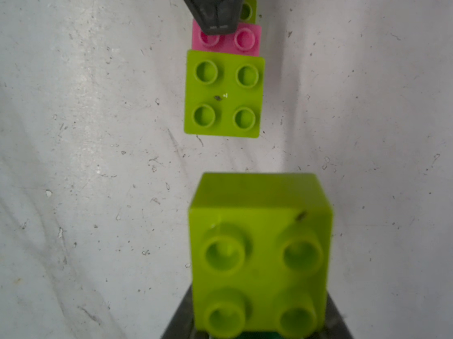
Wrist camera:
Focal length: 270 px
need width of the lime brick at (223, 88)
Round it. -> I'd say 3 cm.
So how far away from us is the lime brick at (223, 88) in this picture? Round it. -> Somewhere near 12 cm.
